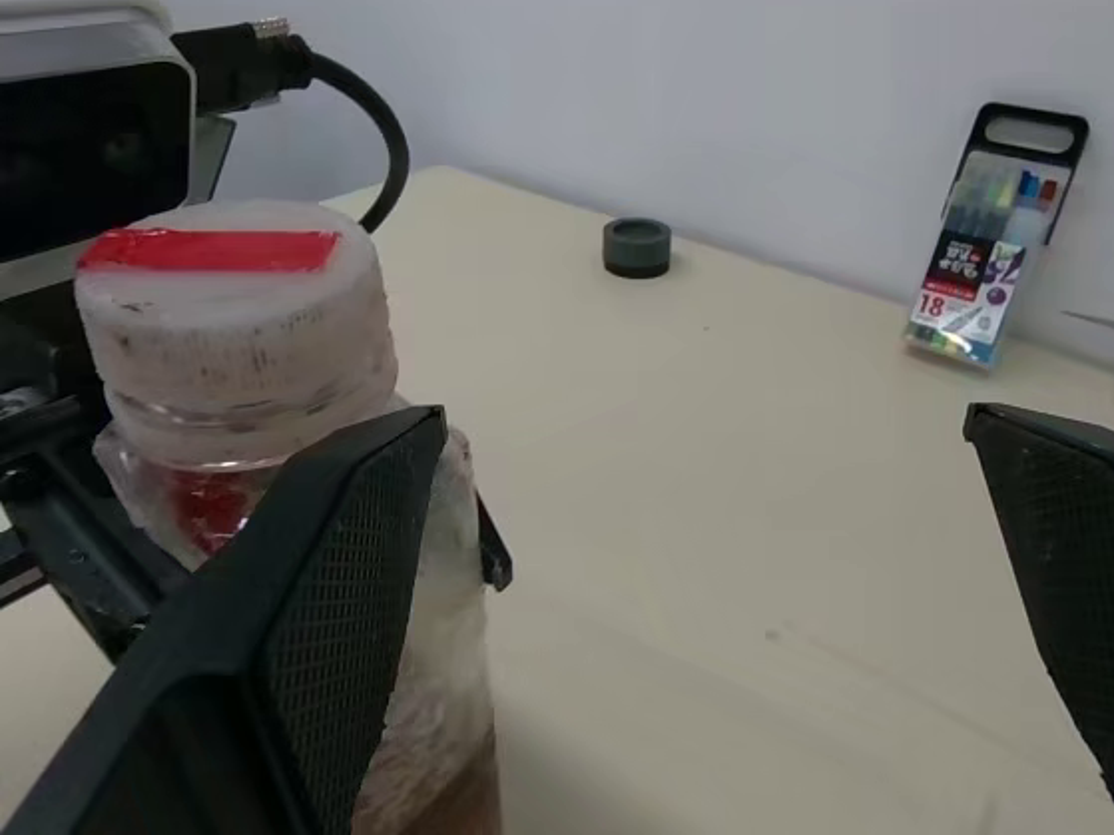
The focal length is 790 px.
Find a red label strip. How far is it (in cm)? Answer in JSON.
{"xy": [156, 248], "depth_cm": 10.8}
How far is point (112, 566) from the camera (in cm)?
12.0
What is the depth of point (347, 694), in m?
0.070
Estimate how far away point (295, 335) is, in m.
0.102
